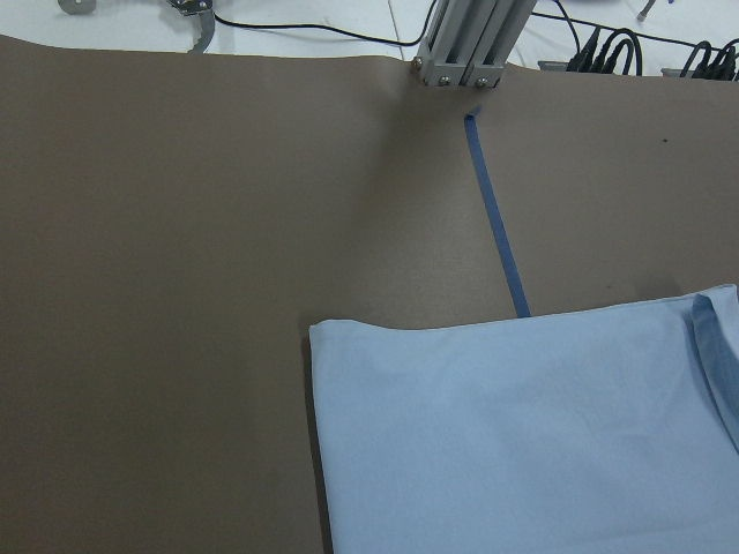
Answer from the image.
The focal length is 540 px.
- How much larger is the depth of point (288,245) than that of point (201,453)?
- About 6.7 centimetres further away.
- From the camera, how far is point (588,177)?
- Depth: 43.4 centimetres.
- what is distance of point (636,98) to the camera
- The camera is 49.2 centimetres from point (636,98).
